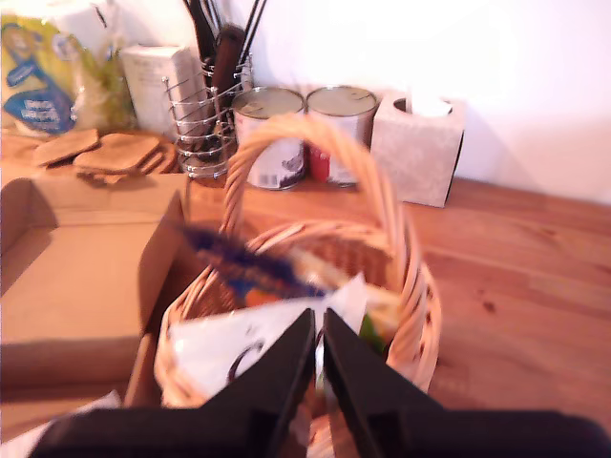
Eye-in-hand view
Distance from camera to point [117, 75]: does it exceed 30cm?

Yes

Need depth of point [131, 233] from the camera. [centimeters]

52.3cm

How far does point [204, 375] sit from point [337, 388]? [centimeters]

18.0cm

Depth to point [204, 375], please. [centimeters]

25.8cm

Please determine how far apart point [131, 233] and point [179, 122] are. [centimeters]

23.6cm

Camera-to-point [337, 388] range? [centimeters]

10.0cm

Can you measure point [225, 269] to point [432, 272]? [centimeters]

29.3cm

